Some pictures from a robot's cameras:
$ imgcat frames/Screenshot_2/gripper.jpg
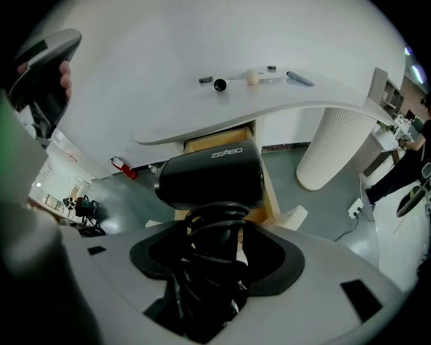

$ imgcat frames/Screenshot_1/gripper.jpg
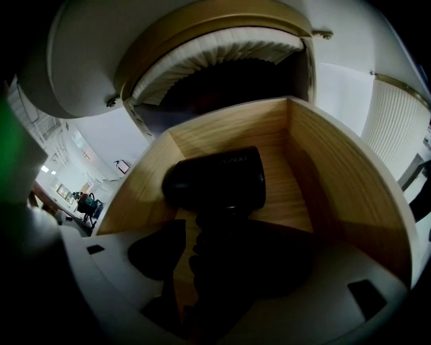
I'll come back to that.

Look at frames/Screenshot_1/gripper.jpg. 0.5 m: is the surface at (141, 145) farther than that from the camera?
Yes.
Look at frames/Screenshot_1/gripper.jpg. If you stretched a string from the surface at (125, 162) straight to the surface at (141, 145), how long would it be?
0.573 m.
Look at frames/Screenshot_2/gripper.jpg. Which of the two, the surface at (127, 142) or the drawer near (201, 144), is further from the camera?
The surface at (127, 142).
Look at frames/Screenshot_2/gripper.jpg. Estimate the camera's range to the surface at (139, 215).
0.988 m.
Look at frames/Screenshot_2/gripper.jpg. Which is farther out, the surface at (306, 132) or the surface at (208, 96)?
The surface at (306, 132).
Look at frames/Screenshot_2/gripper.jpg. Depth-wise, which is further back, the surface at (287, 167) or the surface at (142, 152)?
The surface at (142, 152).
